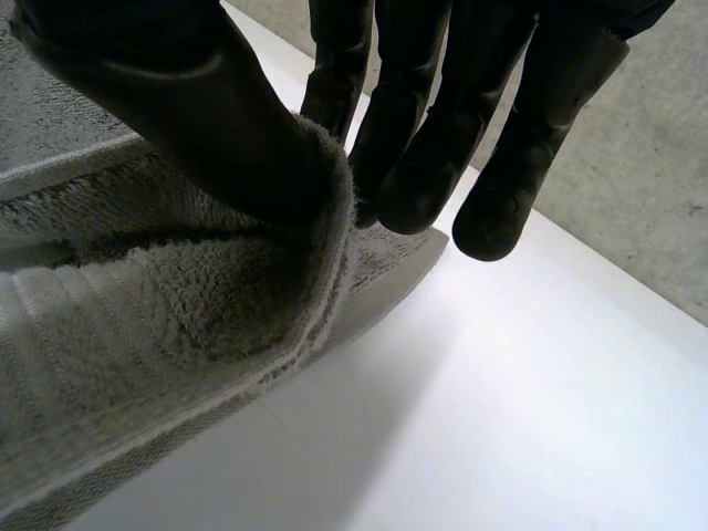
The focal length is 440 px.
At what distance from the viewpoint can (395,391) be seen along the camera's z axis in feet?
0.871

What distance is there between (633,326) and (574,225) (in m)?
0.184

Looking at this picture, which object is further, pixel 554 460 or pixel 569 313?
pixel 569 313

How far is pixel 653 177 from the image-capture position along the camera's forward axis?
1.737 feet

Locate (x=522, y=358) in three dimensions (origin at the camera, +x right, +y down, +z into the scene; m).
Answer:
(0.131, 0.074, 0.331)

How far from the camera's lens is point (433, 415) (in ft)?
0.860

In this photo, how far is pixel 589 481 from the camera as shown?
0.277 meters

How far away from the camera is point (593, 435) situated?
0.307 metres

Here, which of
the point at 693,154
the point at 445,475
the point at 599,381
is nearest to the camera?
the point at 445,475

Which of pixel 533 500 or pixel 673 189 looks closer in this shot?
pixel 533 500

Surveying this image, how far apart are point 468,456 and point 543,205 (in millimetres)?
445

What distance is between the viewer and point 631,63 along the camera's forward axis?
0.509 m

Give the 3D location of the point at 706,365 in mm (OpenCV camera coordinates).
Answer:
(374, 109, 453)

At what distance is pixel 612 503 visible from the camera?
273 millimetres

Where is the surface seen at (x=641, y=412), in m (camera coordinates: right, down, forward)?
(0.235, 0.121, 0.348)

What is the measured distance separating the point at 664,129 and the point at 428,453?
1.636 feet

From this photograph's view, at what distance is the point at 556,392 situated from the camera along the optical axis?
321 mm

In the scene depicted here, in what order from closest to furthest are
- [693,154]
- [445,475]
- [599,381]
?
[445,475]
[599,381]
[693,154]

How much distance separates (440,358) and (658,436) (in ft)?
0.639

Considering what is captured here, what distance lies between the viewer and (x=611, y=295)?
0.481 metres

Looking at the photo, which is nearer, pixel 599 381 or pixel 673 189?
pixel 599 381

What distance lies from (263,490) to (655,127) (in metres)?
0.577

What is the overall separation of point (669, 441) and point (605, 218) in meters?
0.317
